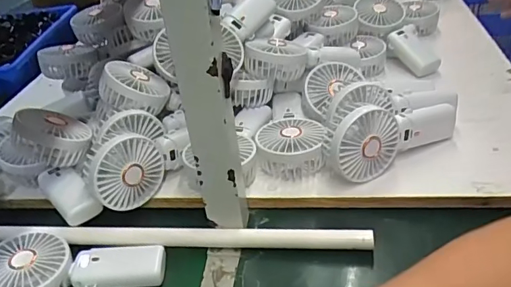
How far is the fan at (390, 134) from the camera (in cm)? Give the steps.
Edges: (333, 168), (451, 104)
Actual size ≈ 15.8 cm
Size in pixels = √((451 - 333)² + (168 - 104)²) = 134 px
Focal length ≈ 460 px
Distance = focal length · actual size / size in pixels = 460 · 15.8 / 134 = 54.2 cm
